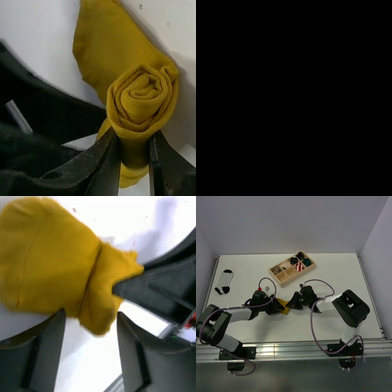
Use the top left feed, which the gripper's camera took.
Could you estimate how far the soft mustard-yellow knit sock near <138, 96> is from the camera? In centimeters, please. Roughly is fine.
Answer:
Roughly 13 centimeters from the viewpoint.
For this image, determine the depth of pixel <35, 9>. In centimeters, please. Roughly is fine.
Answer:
About 32 centimeters.
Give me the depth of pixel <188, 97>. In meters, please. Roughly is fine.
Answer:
It's 0.13 meters away.
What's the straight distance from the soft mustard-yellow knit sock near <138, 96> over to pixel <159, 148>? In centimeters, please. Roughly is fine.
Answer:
Estimated: 4 centimeters.
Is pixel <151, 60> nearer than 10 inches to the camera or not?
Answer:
Yes
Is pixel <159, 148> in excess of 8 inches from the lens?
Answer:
No
